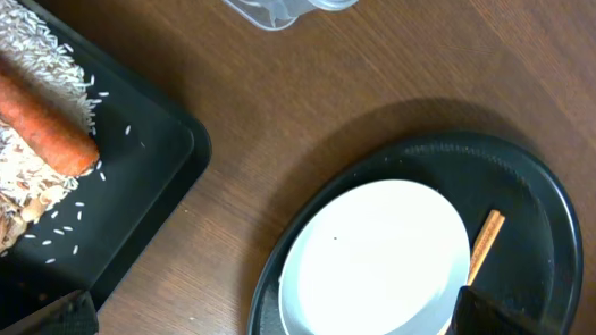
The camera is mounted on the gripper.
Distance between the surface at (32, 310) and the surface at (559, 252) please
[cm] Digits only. 49.6
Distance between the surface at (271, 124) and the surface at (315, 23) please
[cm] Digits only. 8.5
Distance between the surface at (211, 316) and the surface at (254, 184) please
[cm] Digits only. 12.1
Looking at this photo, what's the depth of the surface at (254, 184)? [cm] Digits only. 30.0
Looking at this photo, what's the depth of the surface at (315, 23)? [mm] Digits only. 292
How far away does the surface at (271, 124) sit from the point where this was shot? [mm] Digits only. 295
